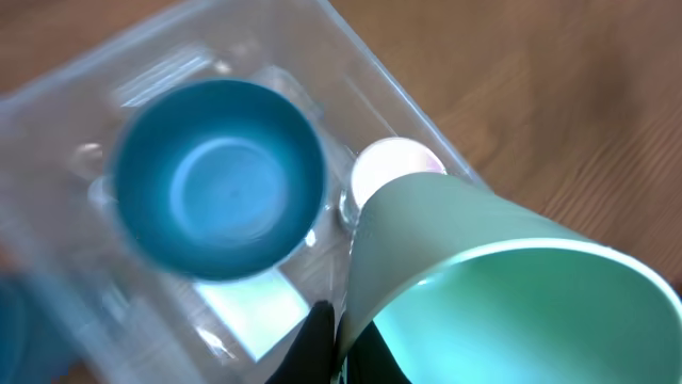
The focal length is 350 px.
How far away does the mint cup @ (x=481, y=288) sit from the point where this was shot? No need to be exact.
about 133 mm

How far away does the spot at (x=145, y=173) sit from the point where this was shot? No need to be exact.
about 294 mm

How far away does the spot at (x=184, y=200) sit from the point where this was shot? No need to be exact.
about 326 mm

How far away does the spot at (x=601, y=357) sit from the point where this was shot? No need to be exact.
about 92 mm

How far away does the spot at (x=276, y=136) sit from the point where this was shot? No need to be exact.
about 335 mm

How far away does the spot at (x=386, y=156) sit from the point where this was shot? No need to be exact.
about 251 mm

Can you tell me whether the spot at (x=292, y=50) or the spot at (x=408, y=161) is closer to the camera?
the spot at (x=408, y=161)

